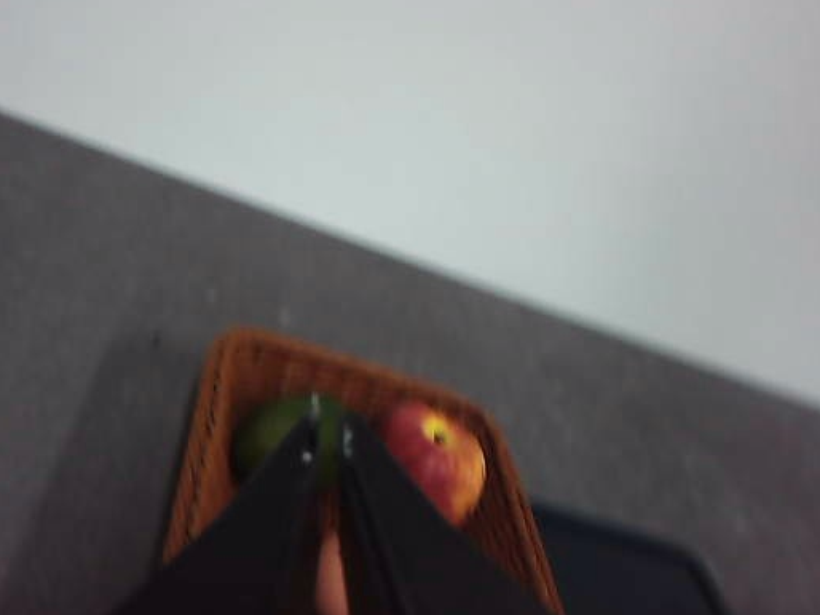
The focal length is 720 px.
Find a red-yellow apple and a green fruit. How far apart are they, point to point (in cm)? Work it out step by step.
Red-yellow apple: pixel (437, 451), depth: about 39.9 cm
Green fruit: pixel (257, 438), depth: about 39.3 cm
Offset in the image plane: about 9.9 cm
Depth offset = 39.9 - 39.3 = 0.6 cm
Total distance = sqrt(offset in the image plane^2 + depth offset^2) = sqrt(9.9^2 + 0.6^2) = 9.9 cm
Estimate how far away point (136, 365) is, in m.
0.486
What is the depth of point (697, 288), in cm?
82.1
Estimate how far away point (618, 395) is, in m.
0.729
